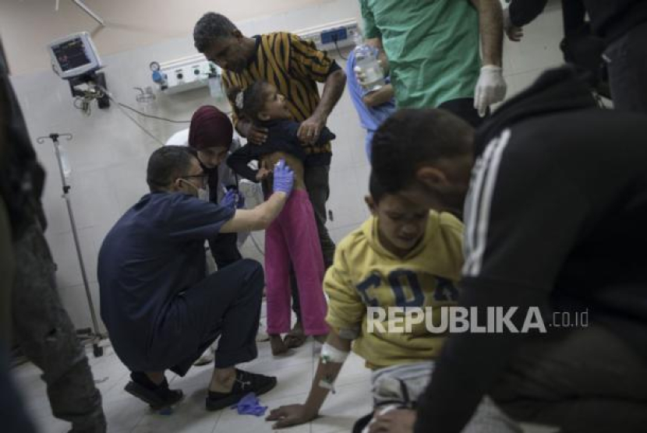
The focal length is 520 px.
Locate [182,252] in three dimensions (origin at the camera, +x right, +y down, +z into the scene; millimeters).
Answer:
(-501, 128, 1838)

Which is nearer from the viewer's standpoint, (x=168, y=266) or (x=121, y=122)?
(x=168, y=266)

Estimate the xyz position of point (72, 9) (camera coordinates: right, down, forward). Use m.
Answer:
(-1.69, -1.39, 3.48)

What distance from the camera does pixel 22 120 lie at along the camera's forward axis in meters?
1.23

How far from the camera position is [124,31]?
348 cm

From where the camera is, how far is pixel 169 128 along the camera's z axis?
3512mm

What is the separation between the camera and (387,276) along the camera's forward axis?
1167 mm

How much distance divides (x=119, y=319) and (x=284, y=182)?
0.76 m

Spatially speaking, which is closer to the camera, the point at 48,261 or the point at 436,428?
the point at 436,428

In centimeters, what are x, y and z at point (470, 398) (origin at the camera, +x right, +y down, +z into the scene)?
(21, 27, 76)

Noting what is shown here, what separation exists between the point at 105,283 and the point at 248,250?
1797mm

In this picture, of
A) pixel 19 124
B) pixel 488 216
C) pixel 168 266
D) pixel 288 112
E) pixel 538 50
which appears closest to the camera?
pixel 488 216

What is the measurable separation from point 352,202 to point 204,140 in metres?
1.43

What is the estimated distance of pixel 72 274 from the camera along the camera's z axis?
11.9ft

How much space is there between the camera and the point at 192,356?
1.94m

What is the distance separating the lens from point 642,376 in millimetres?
729

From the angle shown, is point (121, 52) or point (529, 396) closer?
point (529, 396)

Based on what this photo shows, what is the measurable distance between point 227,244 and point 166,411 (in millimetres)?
828

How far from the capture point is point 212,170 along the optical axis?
7.80ft

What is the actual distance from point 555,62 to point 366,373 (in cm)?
249

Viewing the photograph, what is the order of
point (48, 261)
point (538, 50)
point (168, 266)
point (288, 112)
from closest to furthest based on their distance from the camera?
point (48, 261) → point (168, 266) → point (288, 112) → point (538, 50)

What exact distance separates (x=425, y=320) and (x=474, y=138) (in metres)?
0.48

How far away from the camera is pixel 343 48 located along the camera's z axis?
10.9 ft
